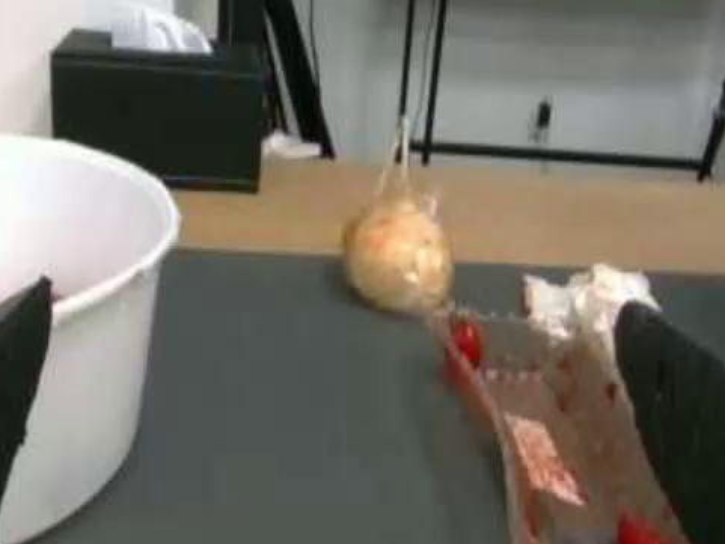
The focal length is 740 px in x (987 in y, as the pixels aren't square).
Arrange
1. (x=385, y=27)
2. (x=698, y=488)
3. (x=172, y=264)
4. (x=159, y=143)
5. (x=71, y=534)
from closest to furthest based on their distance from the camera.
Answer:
1. (x=698, y=488)
2. (x=71, y=534)
3. (x=172, y=264)
4. (x=159, y=143)
5. (x=385, y=27)

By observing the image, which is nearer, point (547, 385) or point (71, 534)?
point (71, 534)

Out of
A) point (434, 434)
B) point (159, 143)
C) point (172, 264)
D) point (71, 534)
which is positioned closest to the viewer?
point (71, 534)

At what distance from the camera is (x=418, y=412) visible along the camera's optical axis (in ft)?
1.42

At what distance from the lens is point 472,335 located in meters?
0.46

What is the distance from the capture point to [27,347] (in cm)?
11.4

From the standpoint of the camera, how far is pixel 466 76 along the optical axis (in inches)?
125.60

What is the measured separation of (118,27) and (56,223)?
339 mm

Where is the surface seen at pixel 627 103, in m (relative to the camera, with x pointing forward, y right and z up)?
(3.385, 1.140, 0.547)

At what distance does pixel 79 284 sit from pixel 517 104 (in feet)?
9.91

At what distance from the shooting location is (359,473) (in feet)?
1.24

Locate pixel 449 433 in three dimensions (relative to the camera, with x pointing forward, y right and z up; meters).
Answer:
(0.419, 0.048, -0.068)

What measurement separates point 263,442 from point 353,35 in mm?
2778

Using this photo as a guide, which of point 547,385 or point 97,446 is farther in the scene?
point 547,385

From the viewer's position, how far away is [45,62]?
0.76 meters

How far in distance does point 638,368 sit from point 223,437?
11.76 inches

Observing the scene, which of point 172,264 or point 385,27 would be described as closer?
point 172,264

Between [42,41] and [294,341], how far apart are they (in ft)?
1.49

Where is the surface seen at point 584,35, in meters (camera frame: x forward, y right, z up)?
(3.249, 0.915, 0.741)

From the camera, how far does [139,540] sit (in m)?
0.32

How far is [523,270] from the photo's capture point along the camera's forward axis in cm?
62.7

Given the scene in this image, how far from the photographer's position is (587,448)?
0.42m

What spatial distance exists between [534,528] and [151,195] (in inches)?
9.06
